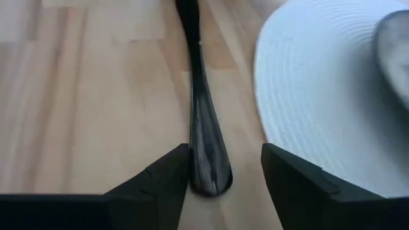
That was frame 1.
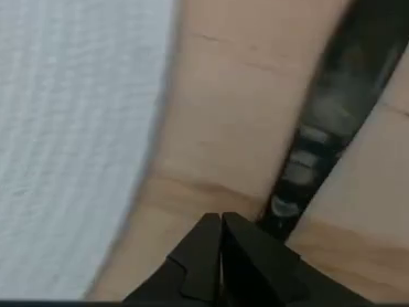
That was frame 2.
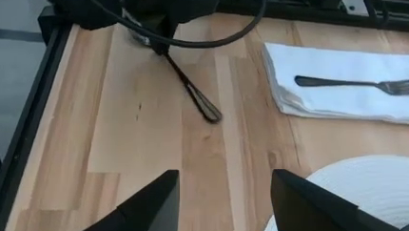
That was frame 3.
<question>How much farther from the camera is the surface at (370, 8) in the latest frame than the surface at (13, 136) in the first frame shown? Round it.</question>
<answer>39 centimeters</answer>
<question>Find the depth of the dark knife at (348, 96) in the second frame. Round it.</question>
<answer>11 centimeters</answer>
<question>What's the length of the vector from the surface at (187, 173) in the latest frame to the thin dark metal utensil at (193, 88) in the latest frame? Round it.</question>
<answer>11 centimeters</answer>
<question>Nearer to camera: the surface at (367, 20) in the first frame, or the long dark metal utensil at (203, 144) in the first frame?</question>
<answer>the long dark metal utensil at (203, 144) in the first frame</answer>
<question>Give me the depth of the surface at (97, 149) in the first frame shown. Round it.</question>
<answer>11 centimeters</answer>
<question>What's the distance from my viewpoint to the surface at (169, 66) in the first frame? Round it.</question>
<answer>14 centimeters</answer>
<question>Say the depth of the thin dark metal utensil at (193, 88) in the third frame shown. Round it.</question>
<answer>36 centimeters</answer>
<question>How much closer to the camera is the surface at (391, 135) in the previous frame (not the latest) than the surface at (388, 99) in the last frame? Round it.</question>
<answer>28 centimeters</answer>
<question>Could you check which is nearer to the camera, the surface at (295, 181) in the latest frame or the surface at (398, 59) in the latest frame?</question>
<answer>the surface at (295, 181) in the latest frame</answer>
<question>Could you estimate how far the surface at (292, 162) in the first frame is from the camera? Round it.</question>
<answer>8 centimeters</answer>
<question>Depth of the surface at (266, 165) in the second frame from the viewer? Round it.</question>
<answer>11 centimeters</answer>
